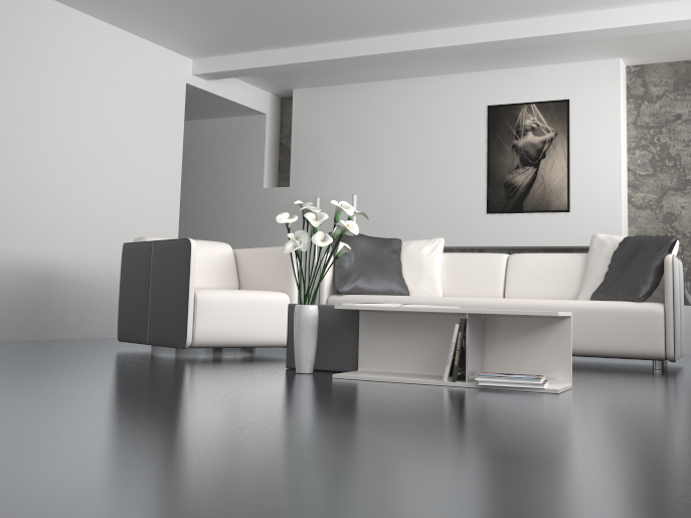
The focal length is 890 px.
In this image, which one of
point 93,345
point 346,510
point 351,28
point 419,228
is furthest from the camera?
point 419,228

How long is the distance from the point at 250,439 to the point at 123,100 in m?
5.54

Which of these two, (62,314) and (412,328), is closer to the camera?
(412,328)

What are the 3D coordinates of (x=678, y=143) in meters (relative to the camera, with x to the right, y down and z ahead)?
(2.87, -1.00, 7.62)

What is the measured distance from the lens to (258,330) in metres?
5.17

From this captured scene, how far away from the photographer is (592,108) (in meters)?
7.68

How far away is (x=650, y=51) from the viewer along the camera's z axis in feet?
24.2

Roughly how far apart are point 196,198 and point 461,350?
625 cm

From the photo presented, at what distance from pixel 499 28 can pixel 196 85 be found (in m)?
2.89

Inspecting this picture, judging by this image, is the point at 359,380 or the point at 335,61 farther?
the point at 335,61

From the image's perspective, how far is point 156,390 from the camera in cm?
315

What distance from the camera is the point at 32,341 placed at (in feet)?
20.1

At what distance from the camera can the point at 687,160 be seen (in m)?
7.58

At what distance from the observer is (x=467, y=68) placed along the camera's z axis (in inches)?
318

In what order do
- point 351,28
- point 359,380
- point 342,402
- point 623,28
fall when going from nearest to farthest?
point 342,402 < point 359,380 < point 623,28 < point 351,28

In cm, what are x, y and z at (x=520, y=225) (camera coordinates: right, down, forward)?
(156, -30, 791)

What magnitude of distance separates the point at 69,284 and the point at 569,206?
4.21m

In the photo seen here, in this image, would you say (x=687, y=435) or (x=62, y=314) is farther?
(x=62, y=314)

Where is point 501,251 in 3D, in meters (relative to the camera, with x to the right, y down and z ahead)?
(1.45, -0.07, 8.27)

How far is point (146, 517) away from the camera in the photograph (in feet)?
4.41

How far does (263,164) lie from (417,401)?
636 cm

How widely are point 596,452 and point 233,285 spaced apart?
12.7 ft

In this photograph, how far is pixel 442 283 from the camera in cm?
623
